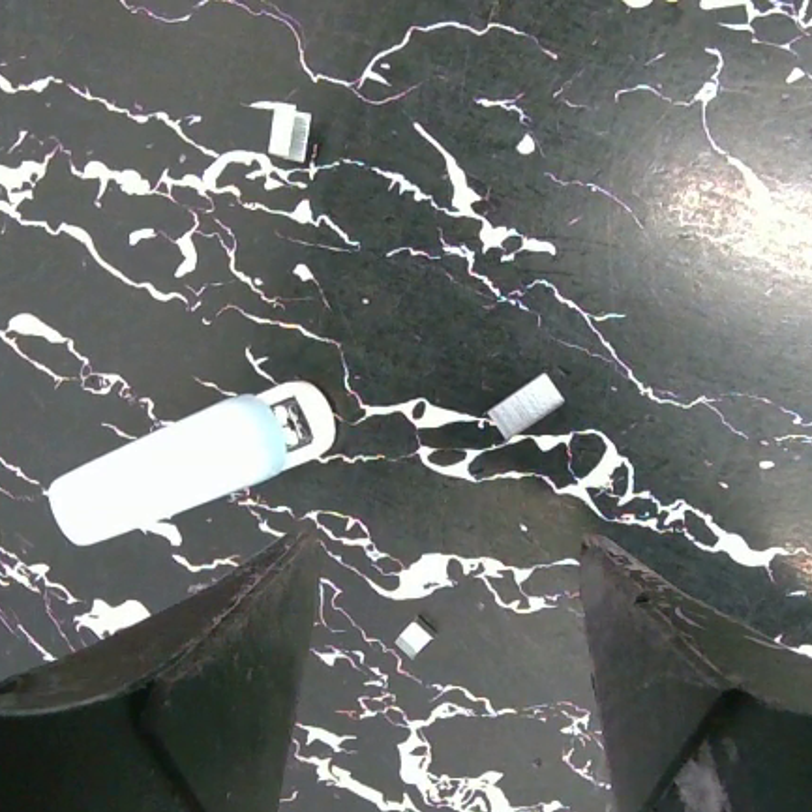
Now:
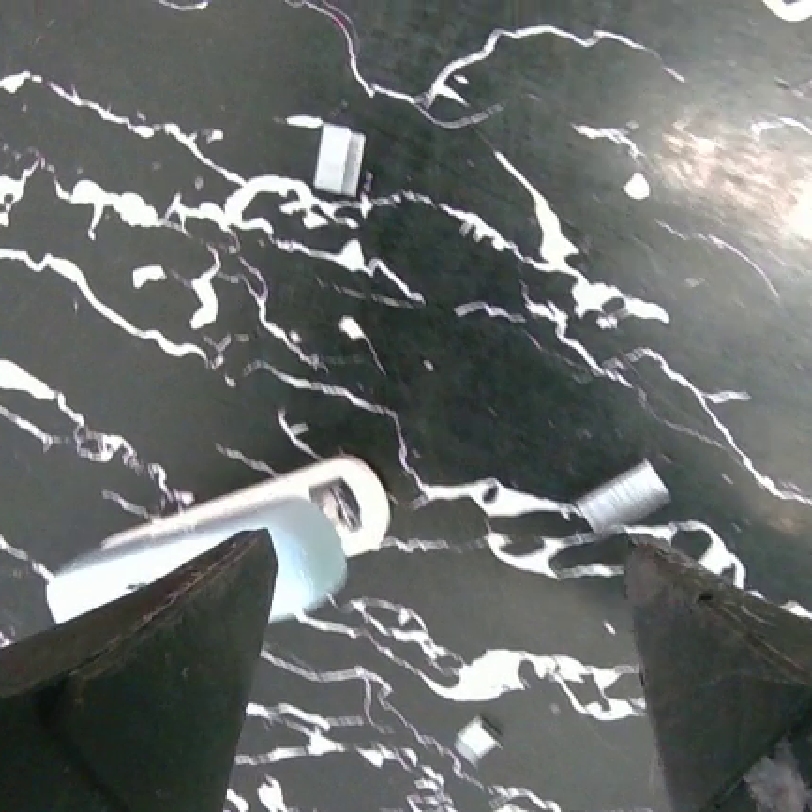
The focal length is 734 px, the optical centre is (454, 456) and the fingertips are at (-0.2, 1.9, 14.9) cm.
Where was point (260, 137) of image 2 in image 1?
[229, 119]
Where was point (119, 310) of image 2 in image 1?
[118, 265]
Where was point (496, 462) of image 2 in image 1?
[422, 381]
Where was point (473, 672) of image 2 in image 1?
[410, 574]
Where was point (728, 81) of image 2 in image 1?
[592, 57]
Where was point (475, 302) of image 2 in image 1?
[401, 246]
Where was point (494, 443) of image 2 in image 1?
[420, 365]
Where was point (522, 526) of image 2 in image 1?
[445, 436]
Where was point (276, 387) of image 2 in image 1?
[243, 324]
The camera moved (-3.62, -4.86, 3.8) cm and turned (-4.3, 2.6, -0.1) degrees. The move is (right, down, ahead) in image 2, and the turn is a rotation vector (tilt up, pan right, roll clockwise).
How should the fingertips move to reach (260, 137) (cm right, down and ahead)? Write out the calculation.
Same point in image 1: (229, 119)
Lens distortion: small
With the camera's turn undone = (229, 119) rotated by (4.3, -2.6, 0.1) degrees = (183, 43)
Parallax in y = 43 - 137 = -94 px
Pixels from centre = 43 - 456 = -413 px
Depth = (focal length * move down - pixels from centre * move ahead) / parallax = (734 * (-4.86) - (-413) * 3.8) / (-94) = (-3567.24 - (-1569.4)) / (-94) = -1997.84 / (-94) = 21.3 cm
Right of the camera ~ -5.7 cm
Down from the camera ~ -9.4 cm
From the fingertips = (right, down, depth) - fingertips = (-5.7, -9.4, 21.3) - (-0.2, 1.9, 14.9) = (-5.5, -11.3, 6.4) cm
Between the fingers? no
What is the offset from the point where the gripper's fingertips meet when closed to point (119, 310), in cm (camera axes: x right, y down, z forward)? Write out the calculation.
Same point in image 1: (118, 265)
Lens distortion: small
With the camera's turn undone = (118, 265) rotated by (4.3, -2.6, 0.1) degrees = (69, 199)
Parallax in y = 199 - 310 = -111 px
Pixels from centre = 199 - 456 = -257 px
Depth = (focal length * move down - pixels from centre * move ahead) / parallax = (734 * (-4.86) - (-257) * 3.8) / (-111) = (-3567.24 - (-976.6)) / (-111) = -2590.64 / (-111) = 23.3 cm
Right of the camera = (x - centre x) * depth / focal length = (119 - 454) * 23.3 / 734 = -10.6 cm
Down from the camera = (y - centre y) * depth / focal length = (310 - 456) * 23.3 / 734 = -4.6 cm
From the fingertips = (right, down, depth) - fingertips = (-10.6, -4.6, 23.3) - (-0.2, 1.9, 14.9) = (-10.4, -6.5, 8.4) cm
Between the fingers? no
